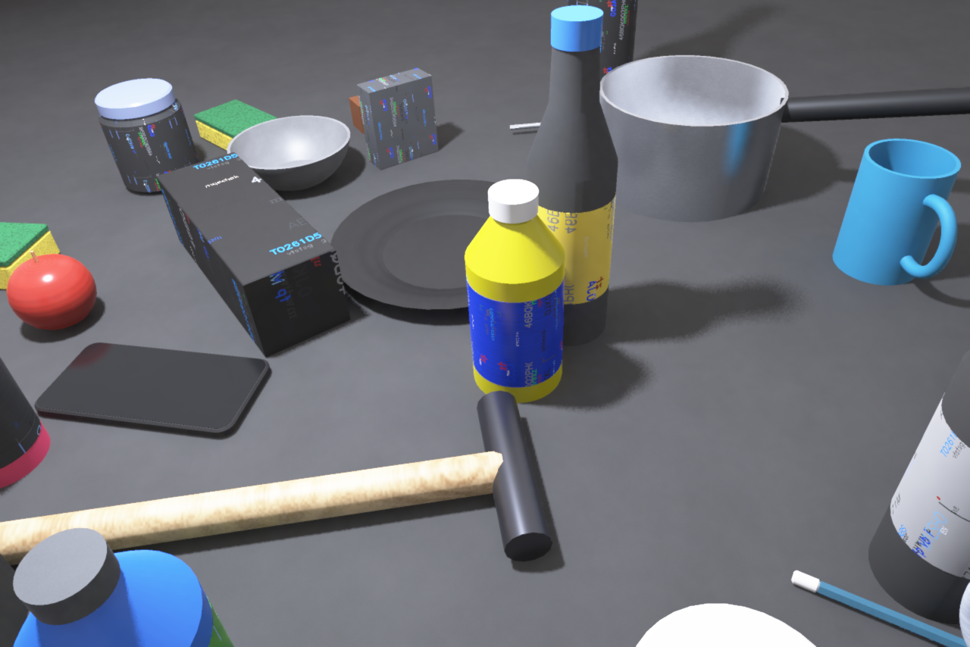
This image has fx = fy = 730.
**Question:** Judge whether the pot at column 724, row 154 lies more than 90 cm away from the camera. Write 1 for yes and 0 for no.
**Answer:** 0

**Question:** How far into the scene is the bottle at column 516, row 296, counting from the camera?
**Answer:** 44.4 cm.

**Question:** Would you say the jar at column 145, row 132 lies more than 100 cm from where the camera is? Write 1 for yes and 0 for no.
**Answer:** 0

**Question:** Am I right that the bowl at column 293, row 150 is closer to the camera than the spot at column 308, row 451, or not? Write 1 for yes and 0 for no.
**Answer:** 0

